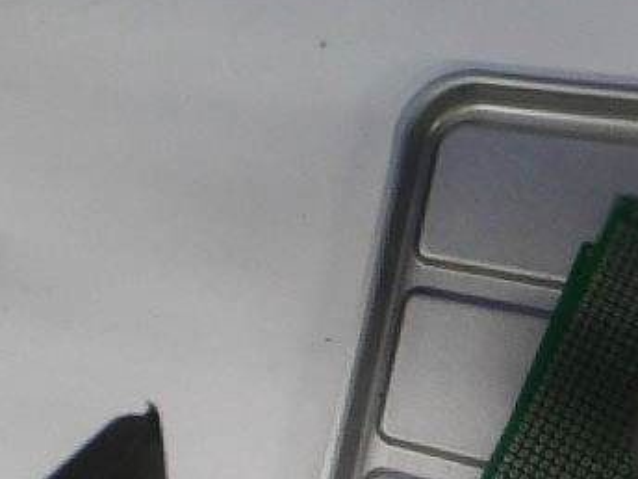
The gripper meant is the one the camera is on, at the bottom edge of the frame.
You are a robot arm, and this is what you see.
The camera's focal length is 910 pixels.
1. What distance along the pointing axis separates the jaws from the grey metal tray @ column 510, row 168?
121 millimeters.
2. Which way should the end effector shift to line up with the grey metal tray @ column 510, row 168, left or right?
Right.
